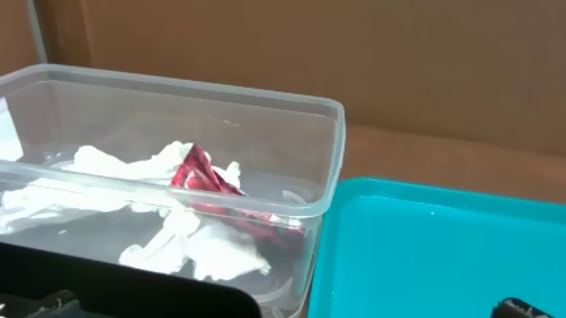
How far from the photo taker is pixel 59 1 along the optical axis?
672mm

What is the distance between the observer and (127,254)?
311 mm

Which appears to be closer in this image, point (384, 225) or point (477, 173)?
point (384, 225)

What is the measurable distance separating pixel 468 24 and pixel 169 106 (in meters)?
0.373

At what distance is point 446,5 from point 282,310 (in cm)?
42.0

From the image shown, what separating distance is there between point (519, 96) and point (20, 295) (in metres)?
0.580

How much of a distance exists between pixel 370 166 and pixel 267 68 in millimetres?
222

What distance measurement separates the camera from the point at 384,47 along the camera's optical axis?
1.846 feet

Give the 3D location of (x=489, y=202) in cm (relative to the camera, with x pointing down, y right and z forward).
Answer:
(4.5, 21.3, 43.3)

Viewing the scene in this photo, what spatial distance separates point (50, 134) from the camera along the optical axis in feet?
1.453

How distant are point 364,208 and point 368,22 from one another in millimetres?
262

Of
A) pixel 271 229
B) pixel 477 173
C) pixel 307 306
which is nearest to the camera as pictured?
pixel 271 229

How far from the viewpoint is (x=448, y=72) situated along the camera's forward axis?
1.820 feet

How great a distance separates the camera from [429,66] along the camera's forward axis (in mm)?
558

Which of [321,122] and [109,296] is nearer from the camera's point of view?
[109,296]

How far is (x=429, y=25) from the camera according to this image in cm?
53.4

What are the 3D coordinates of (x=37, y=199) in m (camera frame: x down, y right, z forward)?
(0.032, -0.194, 0.336)

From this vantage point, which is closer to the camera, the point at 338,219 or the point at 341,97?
the point at 338,219

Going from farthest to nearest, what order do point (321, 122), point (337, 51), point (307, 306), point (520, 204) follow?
point (337, 51), point (520, 204), point (321, 122), point (307, 306)

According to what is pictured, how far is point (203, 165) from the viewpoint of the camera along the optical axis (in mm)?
368

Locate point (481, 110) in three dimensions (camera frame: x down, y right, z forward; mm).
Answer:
(-65, 267, 567)

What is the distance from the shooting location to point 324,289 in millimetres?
320

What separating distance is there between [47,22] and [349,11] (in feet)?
1.610
